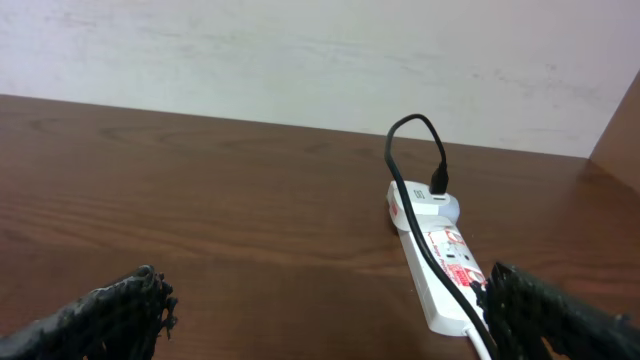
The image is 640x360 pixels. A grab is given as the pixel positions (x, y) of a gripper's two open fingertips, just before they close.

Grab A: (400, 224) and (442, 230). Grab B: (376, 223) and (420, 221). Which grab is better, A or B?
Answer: B

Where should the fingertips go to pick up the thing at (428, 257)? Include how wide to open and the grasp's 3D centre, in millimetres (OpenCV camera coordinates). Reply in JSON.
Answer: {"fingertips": [[382, 239], [469, 242]], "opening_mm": 90, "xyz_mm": [109, 63, 325]}

